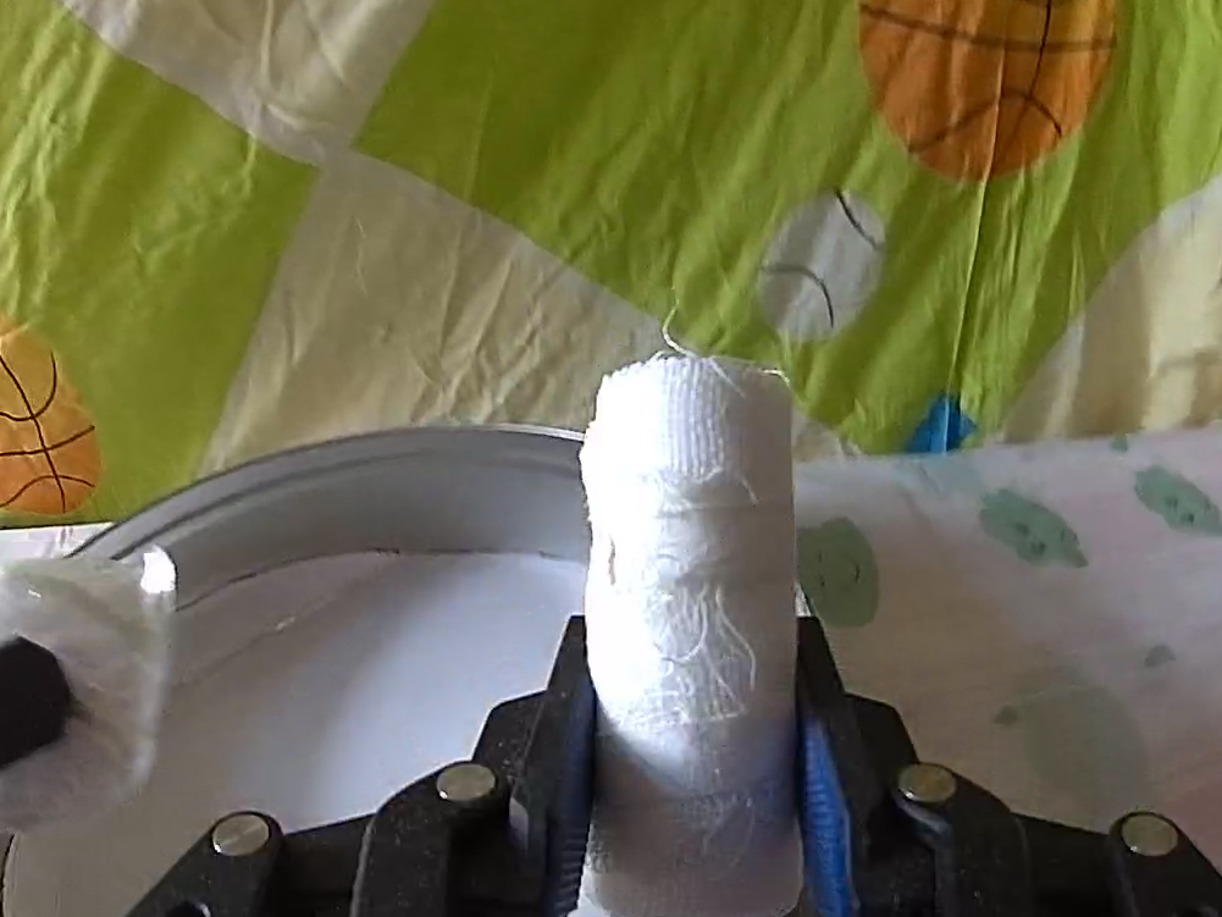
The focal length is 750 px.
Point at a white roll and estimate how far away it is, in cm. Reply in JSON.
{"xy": [689, 462], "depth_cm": 9.7}
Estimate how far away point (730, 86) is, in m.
0.30
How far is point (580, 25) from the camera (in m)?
0.28
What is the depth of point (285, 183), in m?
0.28
